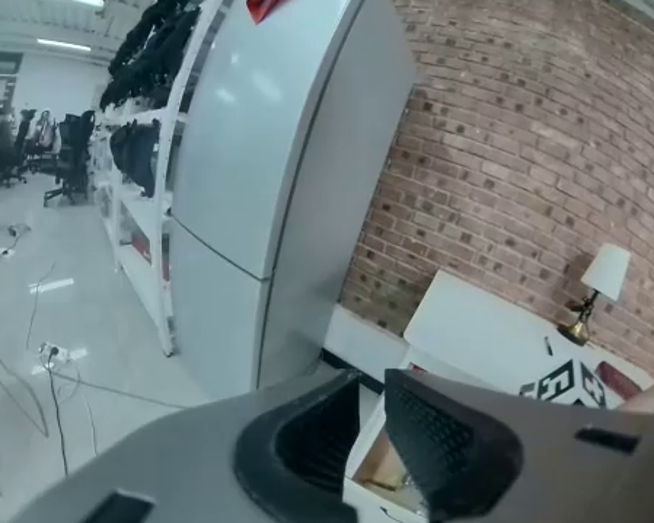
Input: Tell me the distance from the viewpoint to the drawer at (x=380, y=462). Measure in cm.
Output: Approximately 38.0 centimetres.
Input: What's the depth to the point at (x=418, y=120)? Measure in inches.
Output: Depth: 30.6 inches.
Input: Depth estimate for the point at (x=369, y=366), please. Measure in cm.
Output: Its depth is about 107.6 centimetres.
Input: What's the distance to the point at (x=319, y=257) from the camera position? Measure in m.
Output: About 0.730 metres from the camera.
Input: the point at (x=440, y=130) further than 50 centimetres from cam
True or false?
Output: True
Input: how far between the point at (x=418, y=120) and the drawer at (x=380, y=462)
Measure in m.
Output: Somewhere around 1.164 metres.
